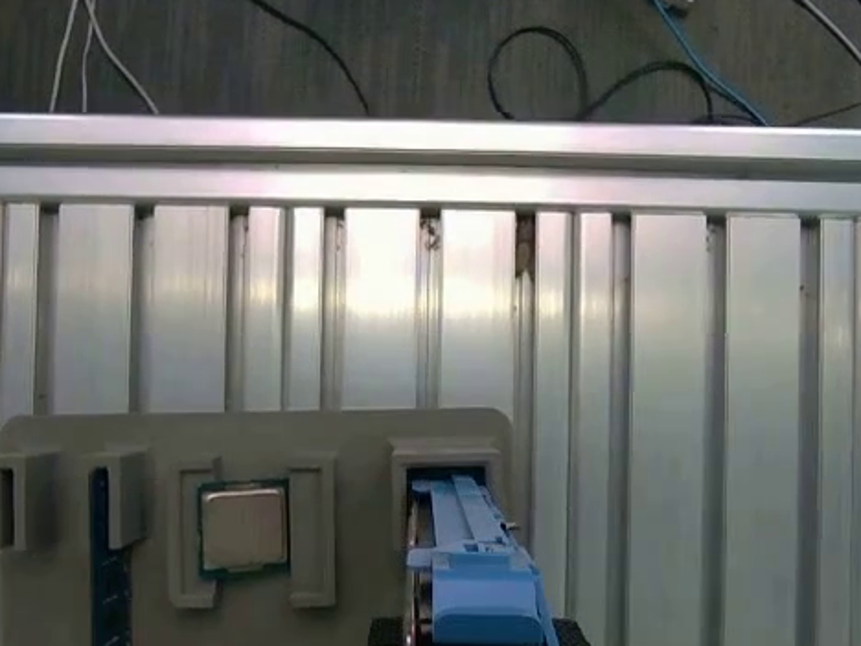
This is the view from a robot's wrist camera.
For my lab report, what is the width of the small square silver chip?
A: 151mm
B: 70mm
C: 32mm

C

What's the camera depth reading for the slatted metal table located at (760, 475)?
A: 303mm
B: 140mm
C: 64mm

A

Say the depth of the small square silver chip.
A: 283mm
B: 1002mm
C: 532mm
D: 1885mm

A

